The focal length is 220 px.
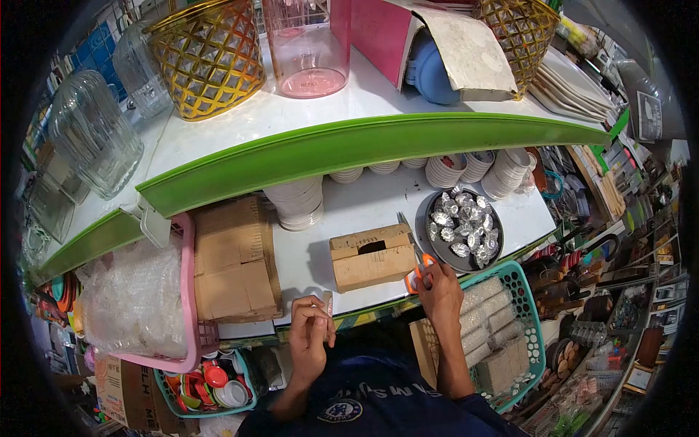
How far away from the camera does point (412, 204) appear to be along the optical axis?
0.532 metres

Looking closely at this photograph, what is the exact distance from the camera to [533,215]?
1.709 feet

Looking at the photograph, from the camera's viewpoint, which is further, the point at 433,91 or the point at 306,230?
the point at 306,230

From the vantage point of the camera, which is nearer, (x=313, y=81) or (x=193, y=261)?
(x=313, y=81)

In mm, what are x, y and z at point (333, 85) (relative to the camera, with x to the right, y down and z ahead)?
(-18, -114, 169)

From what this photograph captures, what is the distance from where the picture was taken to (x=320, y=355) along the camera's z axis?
25.1 cm

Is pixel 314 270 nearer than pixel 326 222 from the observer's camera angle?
Yes

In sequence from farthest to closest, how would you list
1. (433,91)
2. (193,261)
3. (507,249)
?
1. (507,249)
2. (193,261)
3. (433,91)

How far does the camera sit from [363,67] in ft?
0.620

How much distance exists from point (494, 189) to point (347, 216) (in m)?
0.397

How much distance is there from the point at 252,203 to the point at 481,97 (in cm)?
37.9

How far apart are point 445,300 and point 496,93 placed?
0.340m

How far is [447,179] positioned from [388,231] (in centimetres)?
25.6

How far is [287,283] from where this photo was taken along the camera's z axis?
0.437 m

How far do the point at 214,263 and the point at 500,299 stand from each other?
778mm

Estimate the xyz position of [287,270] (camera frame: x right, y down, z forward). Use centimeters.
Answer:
(-14.3, 11.4, 45.1)

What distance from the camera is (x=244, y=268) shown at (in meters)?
0.322

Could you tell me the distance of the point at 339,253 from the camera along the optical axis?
13.72 inches

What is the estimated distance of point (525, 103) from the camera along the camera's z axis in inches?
7.70

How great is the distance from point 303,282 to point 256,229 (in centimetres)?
15.4

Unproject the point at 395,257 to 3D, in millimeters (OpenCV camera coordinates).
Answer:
(63, 62, 335)

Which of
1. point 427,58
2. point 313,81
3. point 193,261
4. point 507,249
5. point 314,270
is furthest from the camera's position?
point 507,249

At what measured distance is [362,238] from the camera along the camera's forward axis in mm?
343
